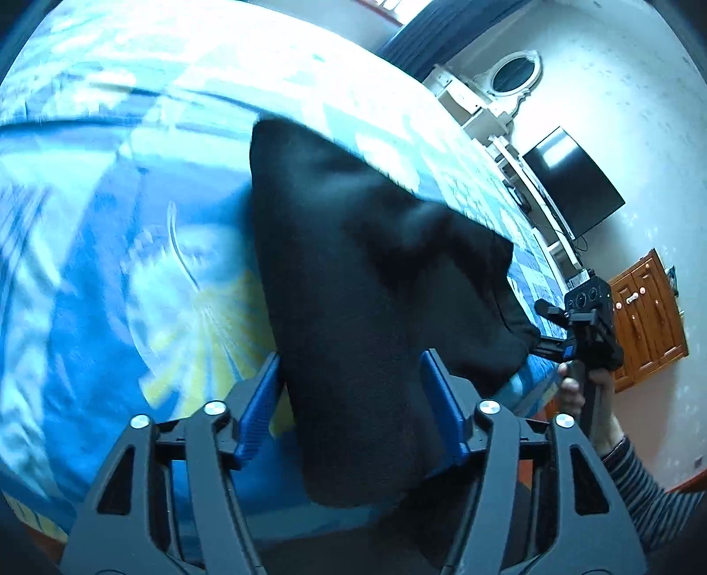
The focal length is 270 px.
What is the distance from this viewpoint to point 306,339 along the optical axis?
0.389 ft

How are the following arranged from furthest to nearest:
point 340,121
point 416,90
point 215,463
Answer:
point 416,90, point 340,121, point 215,463

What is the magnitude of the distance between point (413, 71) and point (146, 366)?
332.0 centimetres

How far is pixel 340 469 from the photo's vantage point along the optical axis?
102 mm

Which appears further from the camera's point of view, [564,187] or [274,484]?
[564,187]

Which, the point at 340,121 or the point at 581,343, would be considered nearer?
the point at 581,343

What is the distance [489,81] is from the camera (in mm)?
2009

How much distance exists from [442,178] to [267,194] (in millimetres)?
420

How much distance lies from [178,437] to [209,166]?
19.5 centimetres

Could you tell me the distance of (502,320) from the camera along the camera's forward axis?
0.28 meters

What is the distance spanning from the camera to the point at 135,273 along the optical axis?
11.6 cm

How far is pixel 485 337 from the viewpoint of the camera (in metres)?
0.25

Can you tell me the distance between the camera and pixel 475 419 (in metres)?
0.07

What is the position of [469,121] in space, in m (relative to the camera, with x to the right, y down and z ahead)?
(0.991, -1.401, 1.867)

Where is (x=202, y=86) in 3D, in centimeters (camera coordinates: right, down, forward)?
(-18.2, -24.0, 22.4)

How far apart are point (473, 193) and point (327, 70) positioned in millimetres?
450

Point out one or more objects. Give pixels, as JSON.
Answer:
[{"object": "grey-and-white striped sleeve", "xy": [640, 490]}]

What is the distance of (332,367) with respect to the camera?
11.7cm
